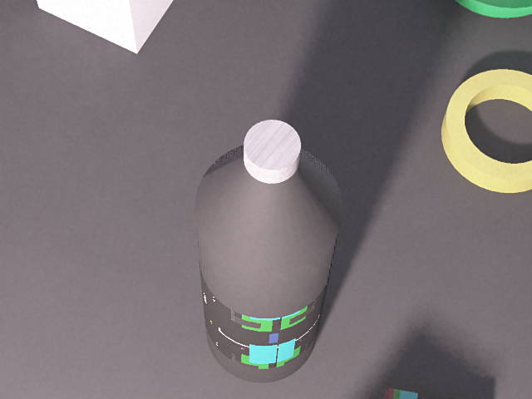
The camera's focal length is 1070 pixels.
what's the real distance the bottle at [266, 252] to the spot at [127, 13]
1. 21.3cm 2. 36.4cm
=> 2.
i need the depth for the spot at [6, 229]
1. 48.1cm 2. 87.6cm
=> 2.
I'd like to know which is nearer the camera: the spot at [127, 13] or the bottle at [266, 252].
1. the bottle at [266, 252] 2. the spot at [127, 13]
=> 1.
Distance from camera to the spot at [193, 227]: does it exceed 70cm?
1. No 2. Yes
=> 2.
